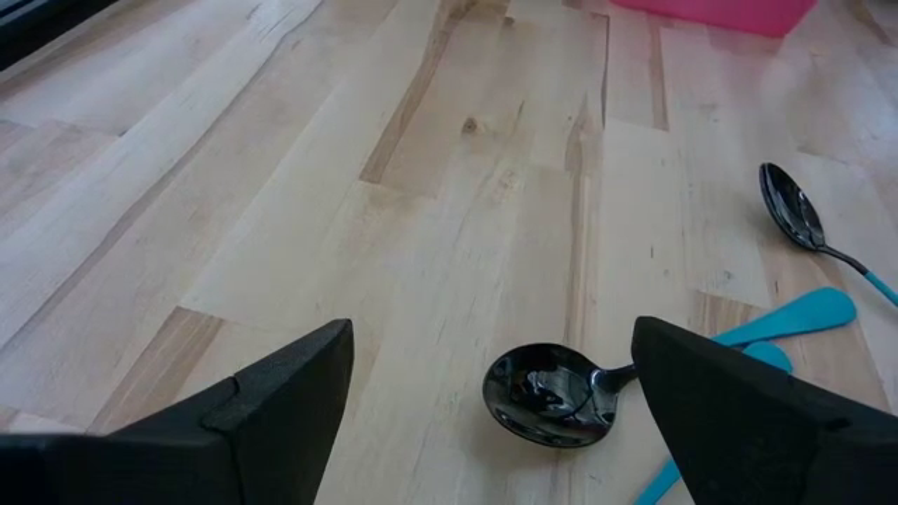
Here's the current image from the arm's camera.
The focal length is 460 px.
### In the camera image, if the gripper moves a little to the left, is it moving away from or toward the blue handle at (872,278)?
Away from

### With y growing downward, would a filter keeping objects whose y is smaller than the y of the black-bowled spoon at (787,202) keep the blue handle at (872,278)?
No

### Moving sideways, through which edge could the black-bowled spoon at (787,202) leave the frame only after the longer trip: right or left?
Left

